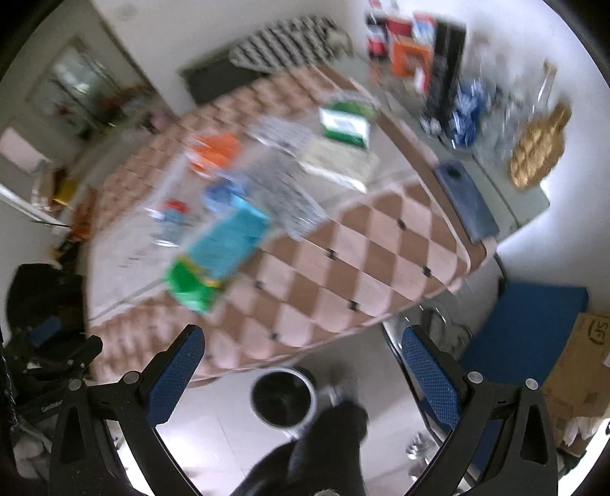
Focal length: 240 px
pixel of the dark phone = 465,202
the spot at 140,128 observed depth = 105 centimetres
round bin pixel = 284,397
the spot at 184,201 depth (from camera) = 44 centimetres
